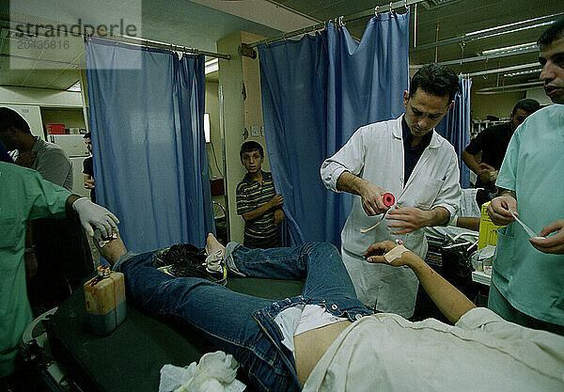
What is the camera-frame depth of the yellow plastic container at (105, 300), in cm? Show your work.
Edges: (101, 265), (109, 334)
Actual size parallel to the image plane ≈ 24.1 cm
Size in the image = √((109 - 101)² + (334 - 265)²) = 69 px
Focal length ≈ 300 px
Distance from the camera = focal length × actual size / size in the image = 300 × 24.1 / 69 = 104.8 cm
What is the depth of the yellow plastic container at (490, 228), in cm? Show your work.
Edges: (488, 202), (485, 247)
Actual size parallel to the image plane ≈ 25.0 cm
Size in the image = √((488 - 485)² + (247 - 202)²) = 45 px
Distance from the camera = focal length × actual size / size in the image = 300 × 25.0 / 45 = 166.7 cm
